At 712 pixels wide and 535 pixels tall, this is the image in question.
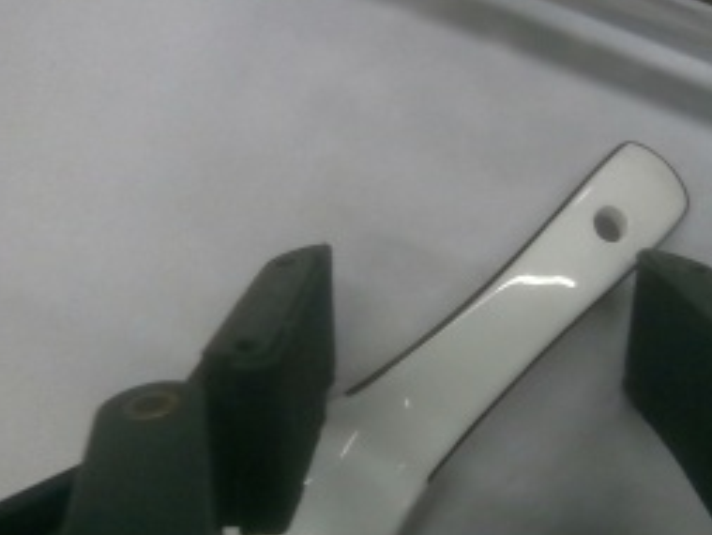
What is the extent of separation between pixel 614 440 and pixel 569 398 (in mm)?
11

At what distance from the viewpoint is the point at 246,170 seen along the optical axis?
116 millimetres

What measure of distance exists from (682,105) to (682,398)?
0.205ft

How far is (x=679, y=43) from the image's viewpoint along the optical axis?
0.111 m

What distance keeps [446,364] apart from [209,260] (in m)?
0.047

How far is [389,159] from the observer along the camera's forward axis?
0.114m

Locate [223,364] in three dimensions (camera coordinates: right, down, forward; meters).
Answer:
(-0.013, 0.010, 0.066)

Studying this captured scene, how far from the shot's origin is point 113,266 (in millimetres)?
117

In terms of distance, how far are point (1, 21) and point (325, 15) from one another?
0.205ft

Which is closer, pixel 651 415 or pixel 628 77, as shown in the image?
pixel 651 415

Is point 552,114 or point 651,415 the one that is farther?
point 552,114

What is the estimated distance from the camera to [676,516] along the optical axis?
0.333 feet

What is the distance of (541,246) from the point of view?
10.7cm

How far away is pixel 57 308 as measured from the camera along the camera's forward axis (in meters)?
0.117

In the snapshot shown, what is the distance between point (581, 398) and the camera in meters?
0.105

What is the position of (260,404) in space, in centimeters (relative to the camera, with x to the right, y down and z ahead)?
(-1.0, 1.4, 6.6)
